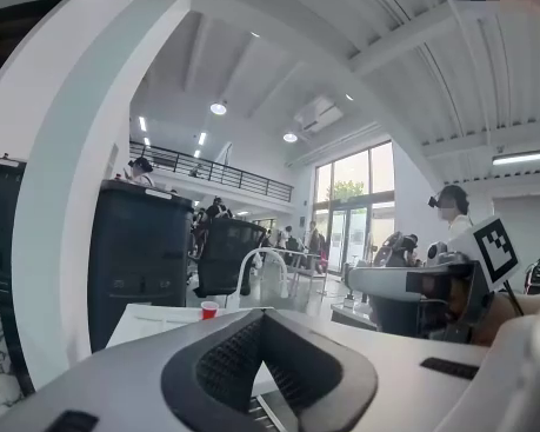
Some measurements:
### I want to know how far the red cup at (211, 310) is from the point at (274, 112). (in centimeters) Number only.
616.2

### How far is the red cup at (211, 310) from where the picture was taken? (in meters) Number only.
0.643

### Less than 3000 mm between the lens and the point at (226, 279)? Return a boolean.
True

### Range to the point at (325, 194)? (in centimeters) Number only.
611.9

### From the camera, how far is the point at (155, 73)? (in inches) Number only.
157.3

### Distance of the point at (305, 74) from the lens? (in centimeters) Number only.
400.8

